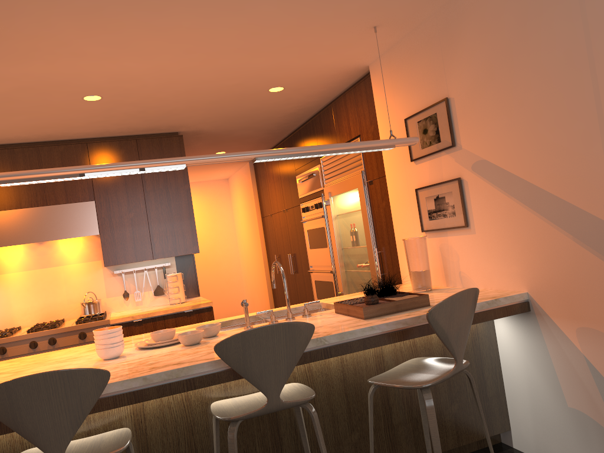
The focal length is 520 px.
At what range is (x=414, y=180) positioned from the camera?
11.8 ft

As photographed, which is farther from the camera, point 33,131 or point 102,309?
point 102,309

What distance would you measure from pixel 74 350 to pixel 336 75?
8.86 feet

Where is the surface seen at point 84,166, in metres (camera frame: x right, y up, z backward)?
(-1.08, 0.30, -2.59)

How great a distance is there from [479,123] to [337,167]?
209cm

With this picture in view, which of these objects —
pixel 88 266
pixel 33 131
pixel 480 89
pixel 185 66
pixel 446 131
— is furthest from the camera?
pixel 88 266

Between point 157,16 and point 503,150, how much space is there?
6.30 ft

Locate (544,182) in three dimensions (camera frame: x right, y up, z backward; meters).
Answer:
(1.17, 0.21, -2.53)

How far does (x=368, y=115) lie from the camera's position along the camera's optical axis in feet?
13.7

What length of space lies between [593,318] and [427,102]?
1.63m

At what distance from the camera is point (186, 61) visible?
131 inches

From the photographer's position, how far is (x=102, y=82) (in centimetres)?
349

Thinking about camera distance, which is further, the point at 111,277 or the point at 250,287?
the point at 250,287

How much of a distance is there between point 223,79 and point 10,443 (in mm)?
2641

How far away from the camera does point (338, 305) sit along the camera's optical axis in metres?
2.92

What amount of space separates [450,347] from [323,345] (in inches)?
21.7

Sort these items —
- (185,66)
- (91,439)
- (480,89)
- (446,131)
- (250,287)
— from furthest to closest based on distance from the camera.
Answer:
1. (250,287)
2. (185,66)
3. (446,131)
4. (480,89)
5. (91,439)

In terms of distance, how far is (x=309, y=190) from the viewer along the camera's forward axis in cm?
561

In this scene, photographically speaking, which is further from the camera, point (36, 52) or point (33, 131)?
point (33, 131)

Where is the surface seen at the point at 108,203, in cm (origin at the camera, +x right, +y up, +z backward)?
(-182, 22, -490)

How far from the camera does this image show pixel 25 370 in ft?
8.55

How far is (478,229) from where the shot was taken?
303cm

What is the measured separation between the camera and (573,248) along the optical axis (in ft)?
7.92
